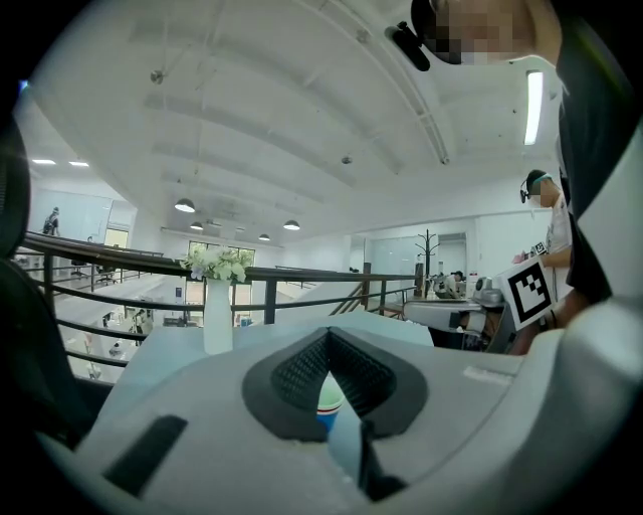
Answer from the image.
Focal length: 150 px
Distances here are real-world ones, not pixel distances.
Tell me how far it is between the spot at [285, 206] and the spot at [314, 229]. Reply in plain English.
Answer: Measured in 3D, the distance from the spot at [285, 206] to the spot at [314, 229] is 4.6 ft.
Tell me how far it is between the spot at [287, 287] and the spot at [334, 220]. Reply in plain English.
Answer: Measured in 3D, the distance from the spot at [287, 287] to the spot at [334, 220] is 10.9 ft.
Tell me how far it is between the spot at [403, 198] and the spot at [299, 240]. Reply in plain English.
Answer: Measured in 3D, the distance from the spot at [403, 198] to the spot at [299, 240] is 14.0 ft.
